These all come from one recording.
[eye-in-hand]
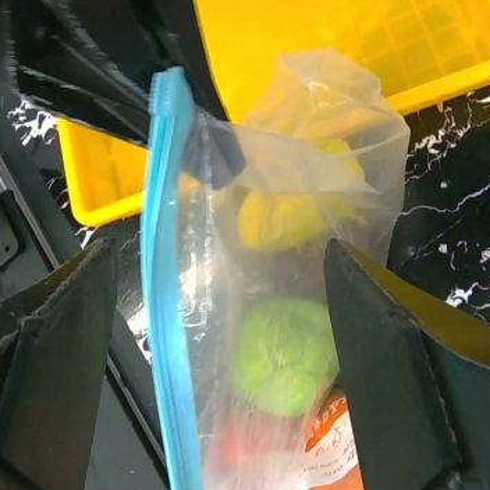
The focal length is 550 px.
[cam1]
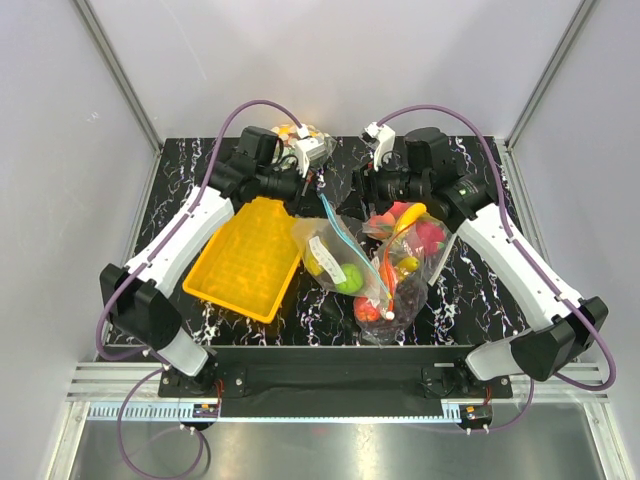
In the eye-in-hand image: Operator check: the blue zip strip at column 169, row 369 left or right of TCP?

left

